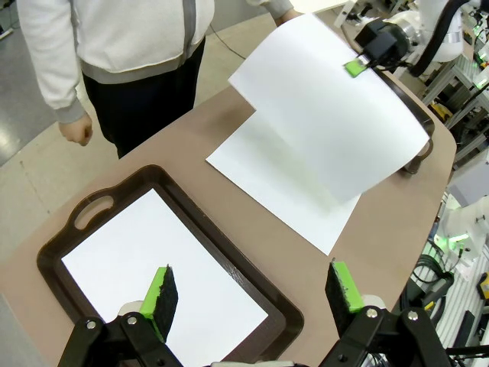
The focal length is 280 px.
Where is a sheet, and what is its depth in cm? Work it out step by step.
Location: (254, 158)
Endpoints: (232, 136), (342, 228)
Apparent span = sqrt((342 - 232)^2 + (228 - 136)^2) = 143 px
Real span ≈ 29.4 cm
Depth = focal length * real span / apparent span = 280 * 29.4 / 143 = 57.6 cm
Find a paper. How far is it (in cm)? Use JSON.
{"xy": [348, 128], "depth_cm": 41.0}
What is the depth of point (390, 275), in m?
0.504
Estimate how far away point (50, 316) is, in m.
0.354
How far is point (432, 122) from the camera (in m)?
0.696
